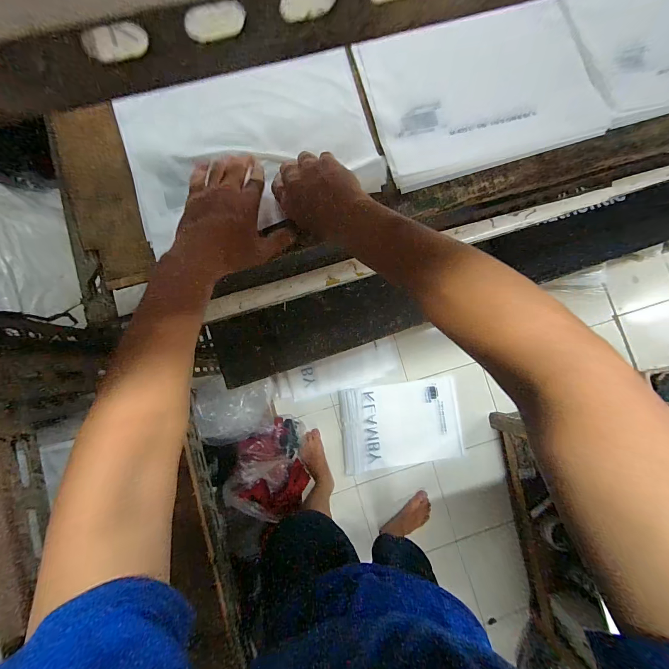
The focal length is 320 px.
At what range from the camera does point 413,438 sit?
48.70 inches

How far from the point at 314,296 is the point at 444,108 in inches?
16.70

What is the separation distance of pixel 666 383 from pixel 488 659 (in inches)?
47.58

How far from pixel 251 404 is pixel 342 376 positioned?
1.261ft

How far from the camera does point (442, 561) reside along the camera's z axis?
117.2 cm

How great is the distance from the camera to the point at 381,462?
3.944ft

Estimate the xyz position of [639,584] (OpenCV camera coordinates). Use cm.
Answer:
(14.6, 12.0, 15.6)

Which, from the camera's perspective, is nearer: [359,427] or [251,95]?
[251,95]

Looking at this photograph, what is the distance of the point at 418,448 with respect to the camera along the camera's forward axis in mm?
1236

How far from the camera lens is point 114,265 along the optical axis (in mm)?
396

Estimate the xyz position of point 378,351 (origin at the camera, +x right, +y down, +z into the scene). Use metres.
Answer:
(0.167, 0.064, 1.231)

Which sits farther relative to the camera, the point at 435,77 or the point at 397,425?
the point at 397,425

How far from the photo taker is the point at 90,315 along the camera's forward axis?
15.59 inches

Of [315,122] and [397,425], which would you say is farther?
[397,425]

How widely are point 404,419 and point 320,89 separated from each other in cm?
107.3

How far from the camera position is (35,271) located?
66.7 centimetres

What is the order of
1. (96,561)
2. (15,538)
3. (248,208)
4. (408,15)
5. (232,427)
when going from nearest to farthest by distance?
(408,15), (96,561), (15,538), (248,208), (232,427)

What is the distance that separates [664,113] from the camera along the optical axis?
45.9cm

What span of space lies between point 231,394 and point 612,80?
3.270ft

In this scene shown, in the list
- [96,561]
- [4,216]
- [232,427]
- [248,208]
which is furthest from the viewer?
[232,427]

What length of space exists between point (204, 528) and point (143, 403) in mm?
357

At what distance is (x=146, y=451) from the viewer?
0.25 meters

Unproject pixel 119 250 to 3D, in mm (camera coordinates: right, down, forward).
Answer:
(-263, -102, 396)
